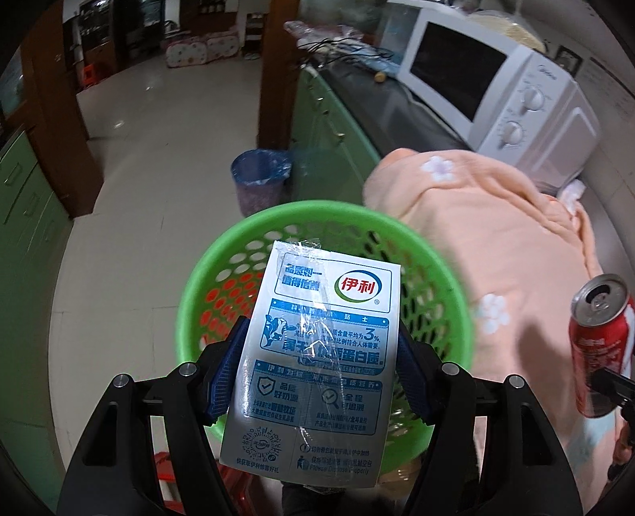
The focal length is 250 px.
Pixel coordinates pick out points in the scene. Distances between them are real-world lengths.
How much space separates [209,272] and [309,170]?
2.094 ft

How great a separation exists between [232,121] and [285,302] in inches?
75.10

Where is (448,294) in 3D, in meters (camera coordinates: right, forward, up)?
(0.135, 0.226, -0.038)

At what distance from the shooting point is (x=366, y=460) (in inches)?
2.66

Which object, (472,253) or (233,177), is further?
(233,177)

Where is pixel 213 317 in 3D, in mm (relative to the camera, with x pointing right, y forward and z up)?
(-102, 223, -59)

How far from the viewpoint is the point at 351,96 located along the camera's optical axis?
40.4cm

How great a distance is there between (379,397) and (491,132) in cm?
42.7

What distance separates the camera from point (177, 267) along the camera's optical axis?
940 mm

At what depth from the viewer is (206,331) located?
0.20m

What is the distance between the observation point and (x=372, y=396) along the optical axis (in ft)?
0.27

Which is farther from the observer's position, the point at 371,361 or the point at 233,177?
the point at 233,177

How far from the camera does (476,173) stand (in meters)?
0.28

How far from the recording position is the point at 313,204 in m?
0.26

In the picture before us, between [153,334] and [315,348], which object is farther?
[153,334]

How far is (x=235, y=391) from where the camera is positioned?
0.08 meters

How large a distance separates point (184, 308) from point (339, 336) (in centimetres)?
14.9

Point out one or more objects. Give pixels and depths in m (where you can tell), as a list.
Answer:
- peach blanket [517,258]: 0.231 m
- green perforated basket [237,234]: 0.226 m
- white toaster oven [497,94]: 0.240 m
- blue-lined trash bin [261,178]
